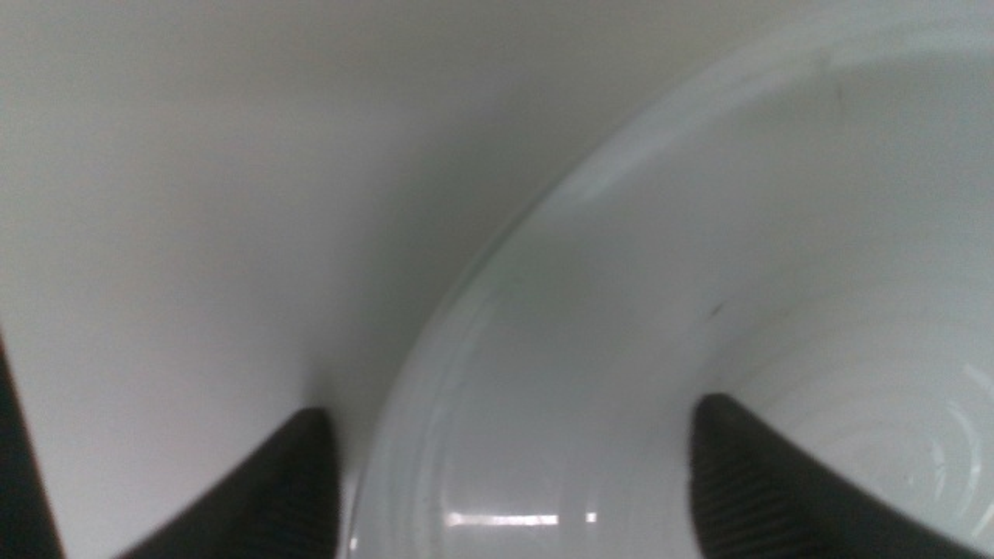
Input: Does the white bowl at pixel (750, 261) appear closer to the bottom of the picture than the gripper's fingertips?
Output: no
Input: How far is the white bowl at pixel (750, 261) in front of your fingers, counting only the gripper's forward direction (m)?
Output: 0.016 m
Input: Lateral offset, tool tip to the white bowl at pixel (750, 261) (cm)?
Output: 4.0 cm right
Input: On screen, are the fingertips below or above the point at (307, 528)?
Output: above
